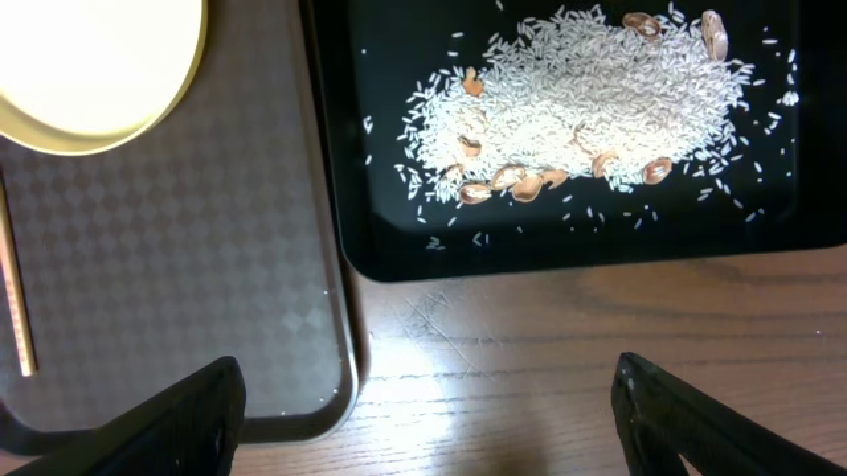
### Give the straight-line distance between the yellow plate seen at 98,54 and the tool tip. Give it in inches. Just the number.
12.5

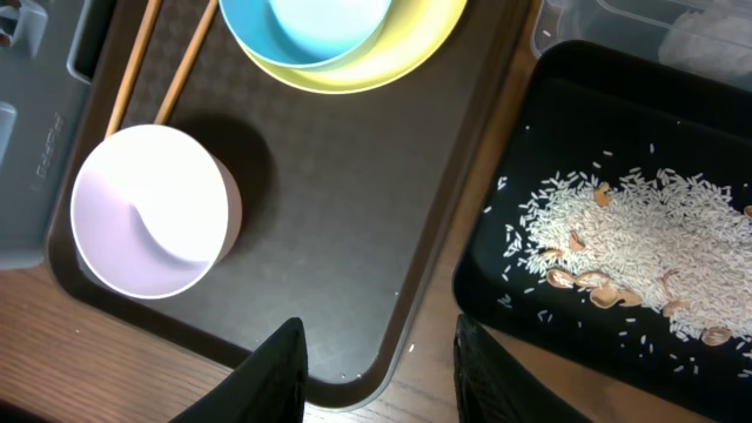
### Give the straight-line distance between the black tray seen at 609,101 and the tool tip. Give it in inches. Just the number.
10.4

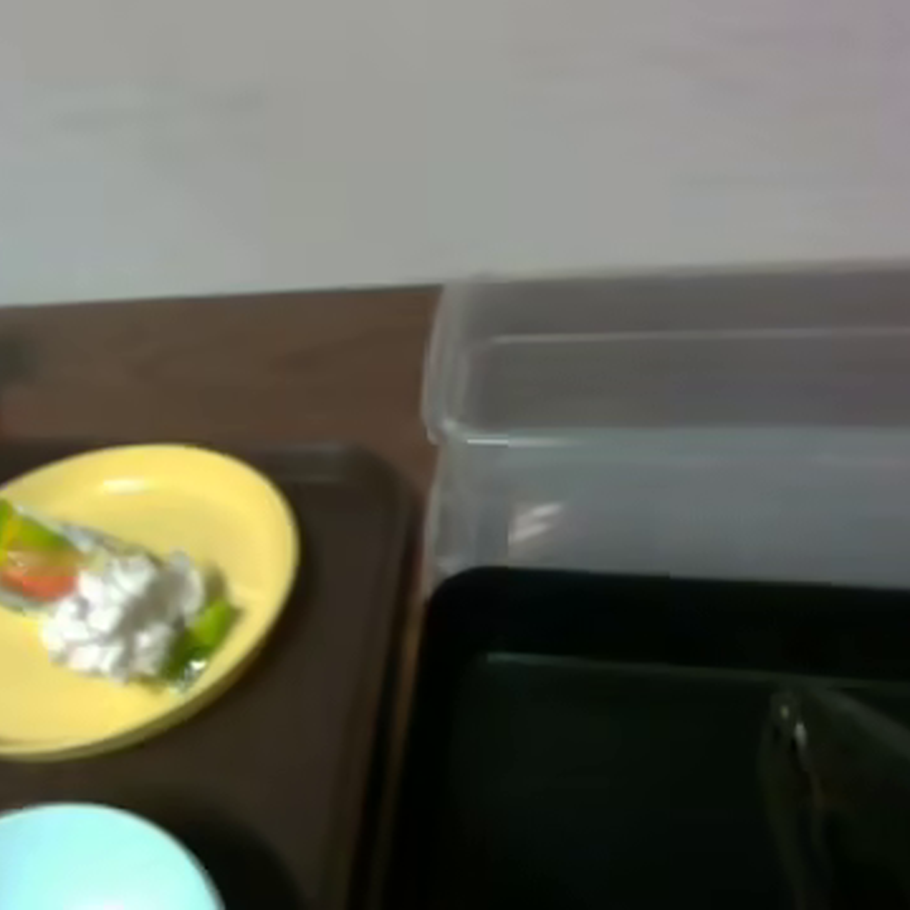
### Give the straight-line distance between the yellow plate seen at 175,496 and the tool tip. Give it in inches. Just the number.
13.6

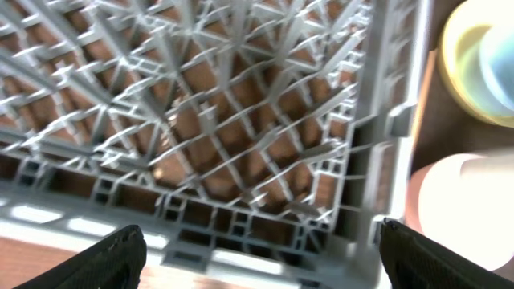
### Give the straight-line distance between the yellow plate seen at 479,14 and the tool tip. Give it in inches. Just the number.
17.3

